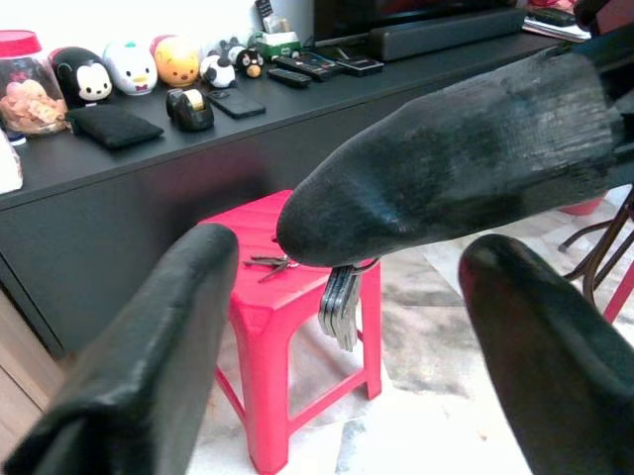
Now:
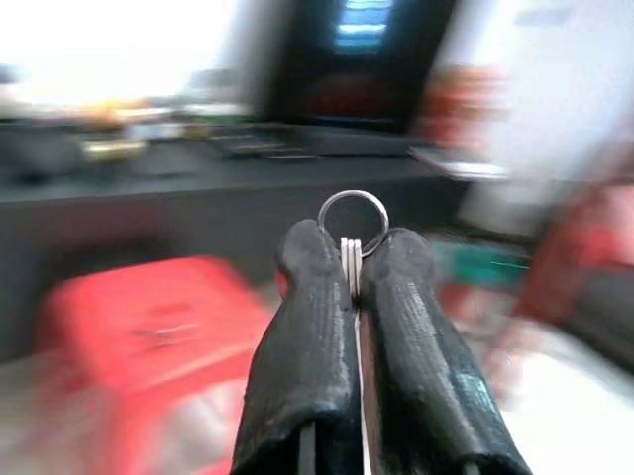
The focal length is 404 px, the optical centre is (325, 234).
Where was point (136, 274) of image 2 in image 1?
[247, 212]
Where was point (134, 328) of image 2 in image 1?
[254, 259]
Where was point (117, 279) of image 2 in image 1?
[231, 219]
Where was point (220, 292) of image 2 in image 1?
hidden
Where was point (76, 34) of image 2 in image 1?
out of view
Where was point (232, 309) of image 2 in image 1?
hidden
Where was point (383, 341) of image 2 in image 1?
on the gripper
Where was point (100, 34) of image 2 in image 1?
out of view
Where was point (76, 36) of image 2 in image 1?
out of view
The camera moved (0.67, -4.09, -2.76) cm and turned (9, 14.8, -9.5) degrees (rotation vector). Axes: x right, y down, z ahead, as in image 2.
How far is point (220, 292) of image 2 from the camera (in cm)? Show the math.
In image 1: hidden, so can't triangulate
Estimated depth ≈ 76.5 cm
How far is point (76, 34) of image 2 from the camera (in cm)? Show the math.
In image 1: out of view, so can't triangulate
Estimated depth ≈ 86.5 cm
